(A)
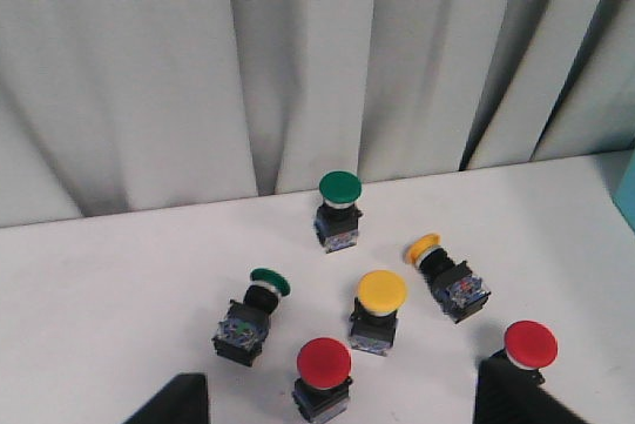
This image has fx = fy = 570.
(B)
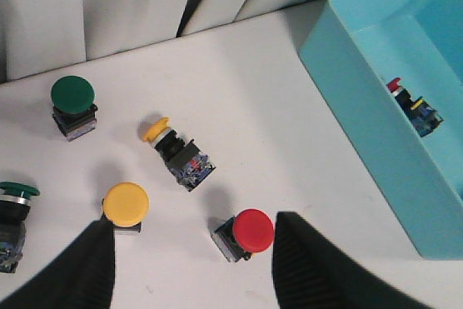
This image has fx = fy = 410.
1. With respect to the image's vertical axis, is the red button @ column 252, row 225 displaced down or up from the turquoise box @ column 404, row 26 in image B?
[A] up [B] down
[B] down
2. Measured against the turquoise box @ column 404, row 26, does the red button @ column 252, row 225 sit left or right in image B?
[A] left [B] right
[A] left
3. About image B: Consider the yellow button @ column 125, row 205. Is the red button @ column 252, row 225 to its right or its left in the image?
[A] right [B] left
[A] right
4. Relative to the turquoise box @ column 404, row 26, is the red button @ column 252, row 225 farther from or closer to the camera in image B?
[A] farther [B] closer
[B] closer
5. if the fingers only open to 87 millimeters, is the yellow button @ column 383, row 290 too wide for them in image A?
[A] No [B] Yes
[A] No
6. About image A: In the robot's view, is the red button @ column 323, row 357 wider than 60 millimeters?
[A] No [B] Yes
[A] No
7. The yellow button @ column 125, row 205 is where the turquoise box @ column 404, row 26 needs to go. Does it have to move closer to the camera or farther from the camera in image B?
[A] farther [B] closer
[B] closer
